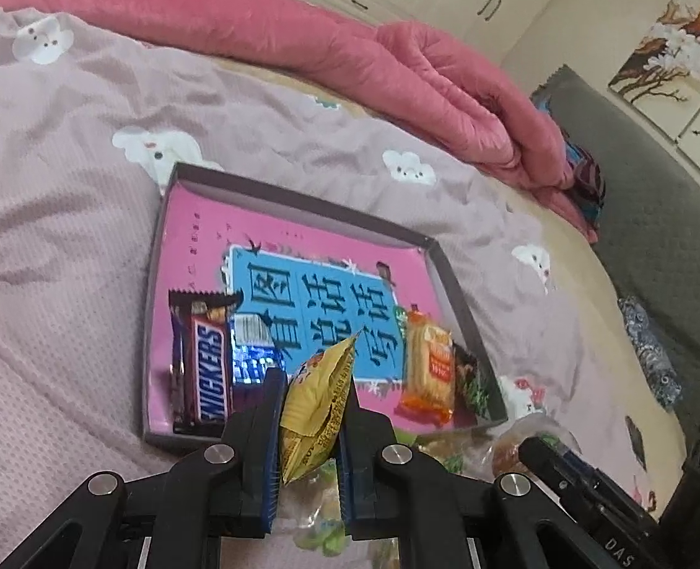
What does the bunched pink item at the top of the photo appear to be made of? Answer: It appears to be made of soft, plush fabric.
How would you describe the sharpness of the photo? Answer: The image is somewhat soft, with fine details slightly smeared, although large lettering remains legible.
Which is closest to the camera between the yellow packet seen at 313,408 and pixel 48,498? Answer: the yellow packet seen at 313,408
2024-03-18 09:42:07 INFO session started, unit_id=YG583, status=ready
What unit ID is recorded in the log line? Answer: YG583
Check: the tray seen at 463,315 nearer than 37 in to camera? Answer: yes
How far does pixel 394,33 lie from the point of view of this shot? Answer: 34.8 in
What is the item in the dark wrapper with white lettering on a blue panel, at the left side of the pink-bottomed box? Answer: A Snickers bar
